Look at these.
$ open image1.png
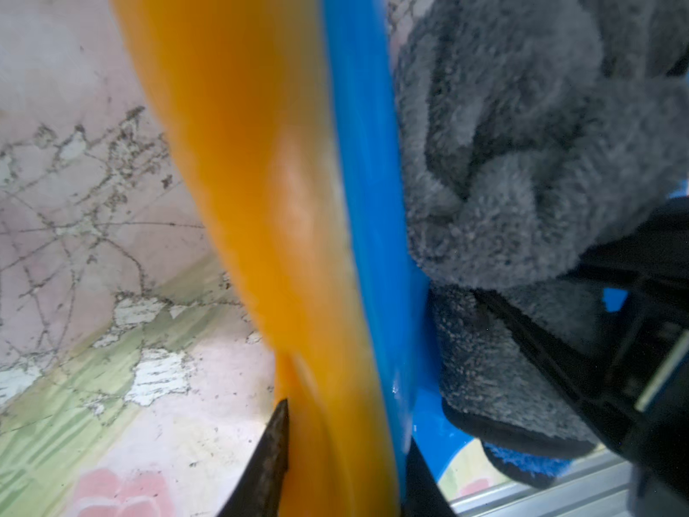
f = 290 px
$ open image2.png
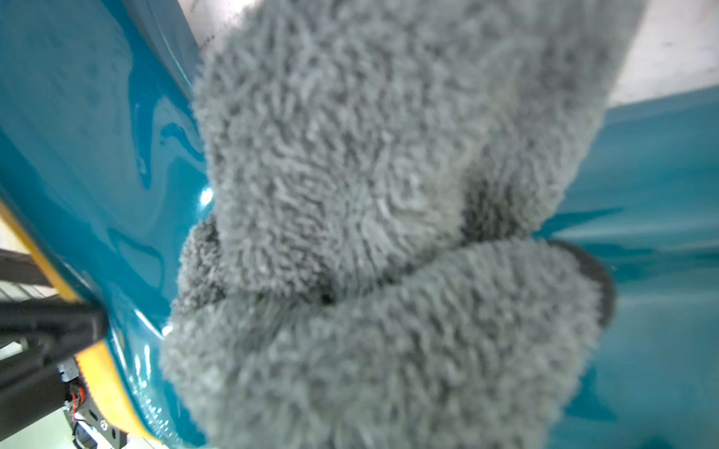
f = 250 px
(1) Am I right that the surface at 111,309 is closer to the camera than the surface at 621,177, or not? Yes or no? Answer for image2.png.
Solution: no
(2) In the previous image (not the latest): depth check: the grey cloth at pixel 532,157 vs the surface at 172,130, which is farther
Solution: surface at 172,130
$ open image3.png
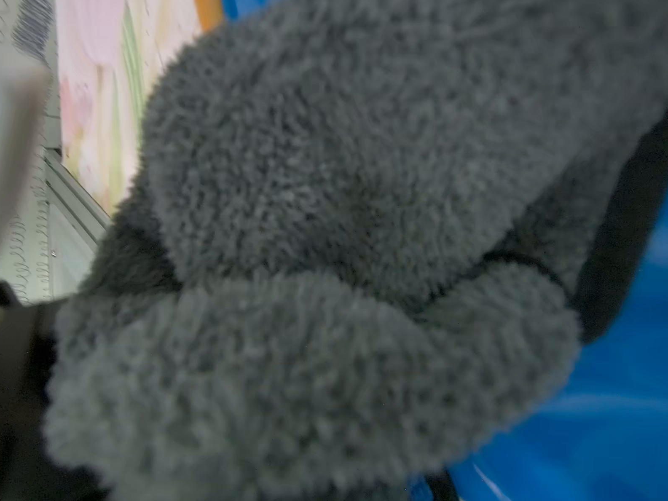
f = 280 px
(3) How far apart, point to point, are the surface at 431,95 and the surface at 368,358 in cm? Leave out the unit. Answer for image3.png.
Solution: 5.8
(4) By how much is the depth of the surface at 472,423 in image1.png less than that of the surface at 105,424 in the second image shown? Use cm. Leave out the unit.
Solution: 12.0
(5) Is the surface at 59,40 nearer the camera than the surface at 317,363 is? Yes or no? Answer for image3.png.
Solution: no
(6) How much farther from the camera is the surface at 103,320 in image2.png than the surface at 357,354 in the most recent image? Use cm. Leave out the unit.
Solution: 5.4
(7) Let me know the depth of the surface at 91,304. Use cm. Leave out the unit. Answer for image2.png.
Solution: 11.6
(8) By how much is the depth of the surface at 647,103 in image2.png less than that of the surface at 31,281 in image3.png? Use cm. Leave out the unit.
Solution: 33.1
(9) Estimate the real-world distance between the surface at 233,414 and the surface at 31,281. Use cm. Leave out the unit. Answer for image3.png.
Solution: 54.6
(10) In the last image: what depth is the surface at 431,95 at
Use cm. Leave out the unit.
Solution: 6.4
